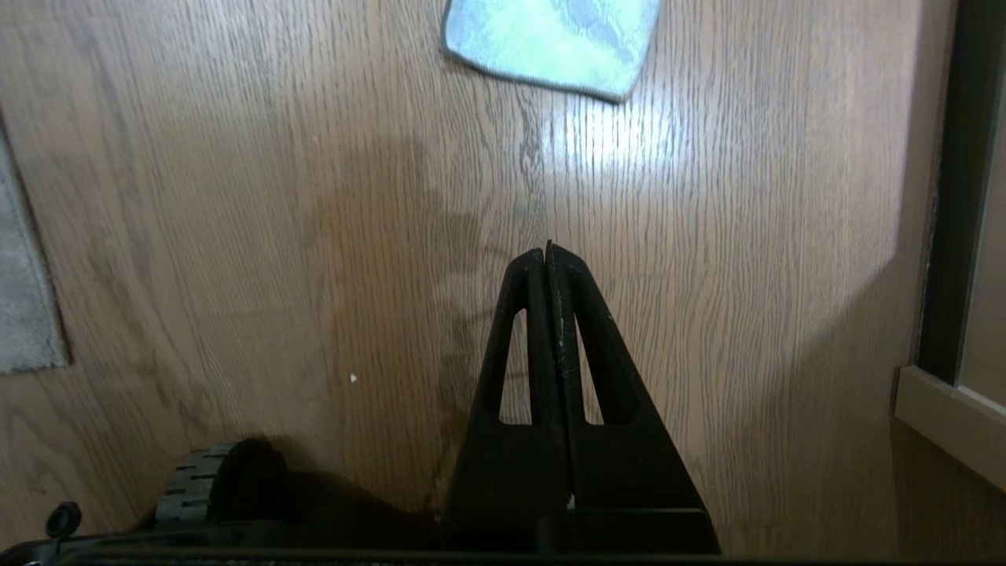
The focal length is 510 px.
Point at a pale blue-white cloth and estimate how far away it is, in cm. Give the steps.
Location: (560, 44)
Endpoints: (448, 50), (646, 50)
Size in pixels = 646 - 448 = 198 px
True size ≈ 17.6 cm
Distance = focal length · true size / size in pixels = 510 · 17.6 / 198 = 45.3 cm
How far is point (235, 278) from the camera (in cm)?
52.6
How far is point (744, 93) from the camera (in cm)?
47.8
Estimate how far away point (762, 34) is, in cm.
46.7
